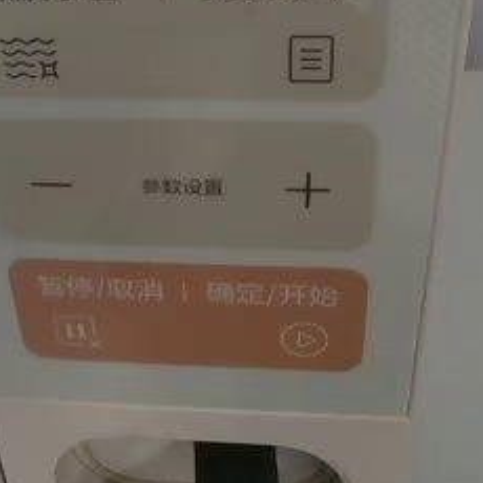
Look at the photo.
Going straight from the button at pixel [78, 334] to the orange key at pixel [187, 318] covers 0.020m.
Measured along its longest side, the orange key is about 0.059m.
